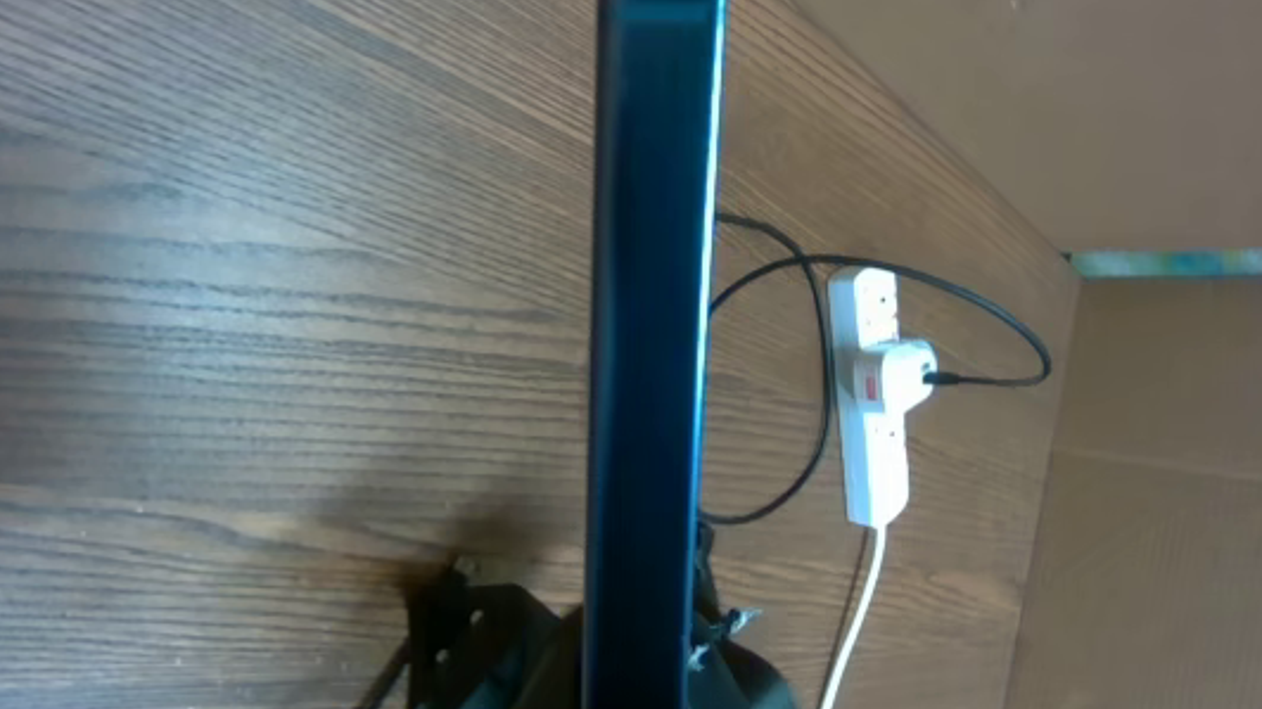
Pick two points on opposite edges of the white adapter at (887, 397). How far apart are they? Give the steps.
Physical size ≈ 20.1 cm
Edge pixels: (877, 268), (897, 513)
Size in pixels = √((897 − 877)² + (513 − 268)²) = 246 px
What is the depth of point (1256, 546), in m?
0.763
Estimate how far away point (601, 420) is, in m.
0.067
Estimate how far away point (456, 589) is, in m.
0.370
